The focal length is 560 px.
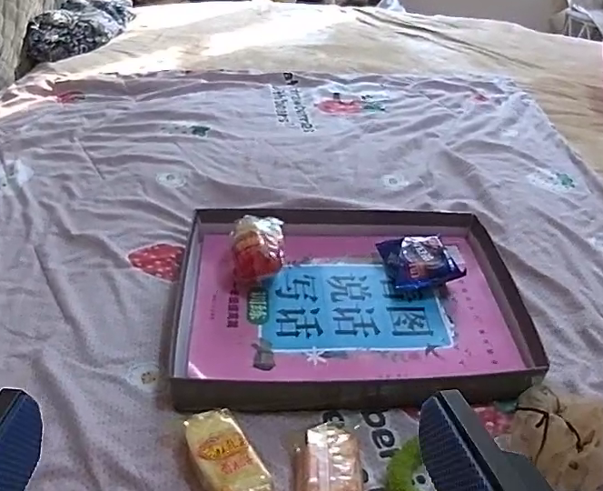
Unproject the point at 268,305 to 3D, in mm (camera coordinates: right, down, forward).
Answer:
(-30, 54, 505)

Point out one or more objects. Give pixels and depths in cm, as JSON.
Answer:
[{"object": "snack packets", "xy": [228, 460], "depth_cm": 34.2}]

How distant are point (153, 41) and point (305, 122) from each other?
628 millimetres

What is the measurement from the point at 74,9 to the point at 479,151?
45.07 inches

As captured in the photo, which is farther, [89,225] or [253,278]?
[89,225]

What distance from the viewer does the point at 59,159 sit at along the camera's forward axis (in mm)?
695

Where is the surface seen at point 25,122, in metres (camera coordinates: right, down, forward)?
(-0.420, -0.191, 0.774)

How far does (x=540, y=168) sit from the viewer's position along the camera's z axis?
75.4 cm

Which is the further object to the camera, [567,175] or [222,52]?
[222,52]

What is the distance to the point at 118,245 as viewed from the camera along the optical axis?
21.96 inches

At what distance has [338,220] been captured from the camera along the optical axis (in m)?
0.591

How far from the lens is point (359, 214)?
1.930 ft

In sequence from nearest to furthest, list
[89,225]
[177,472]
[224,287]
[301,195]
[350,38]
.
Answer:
[177,472], [224,287], [89,225], [301,195], [350,38]

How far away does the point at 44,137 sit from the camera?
74.0cm

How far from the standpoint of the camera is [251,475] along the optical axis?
33.3cm

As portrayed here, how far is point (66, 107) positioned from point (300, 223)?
49.8 cm

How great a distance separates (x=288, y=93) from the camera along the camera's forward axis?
0.935 metres

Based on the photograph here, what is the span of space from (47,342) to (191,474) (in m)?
0.180
